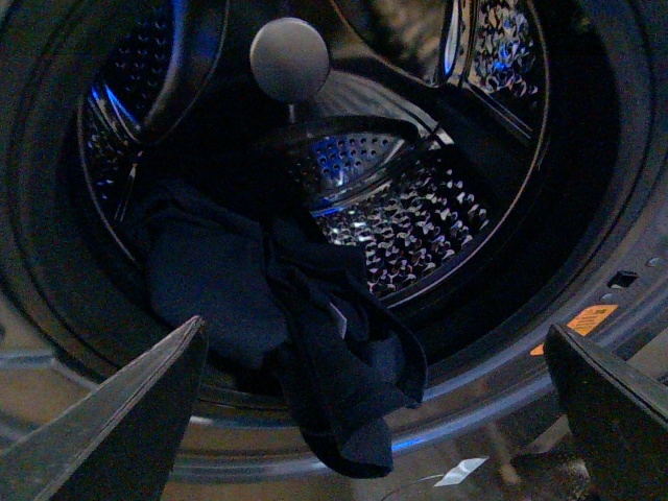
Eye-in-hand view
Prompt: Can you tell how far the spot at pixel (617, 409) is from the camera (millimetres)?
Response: Approximately 77 mm

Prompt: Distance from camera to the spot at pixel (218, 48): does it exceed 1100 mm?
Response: No

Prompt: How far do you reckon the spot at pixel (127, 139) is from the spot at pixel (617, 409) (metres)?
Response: Approximately 0.532 m

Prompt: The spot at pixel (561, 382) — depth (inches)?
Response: Approximately 3.6 in

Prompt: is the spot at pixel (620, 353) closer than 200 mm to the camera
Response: No

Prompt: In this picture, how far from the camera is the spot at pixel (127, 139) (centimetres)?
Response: Approximately 48.7 cm

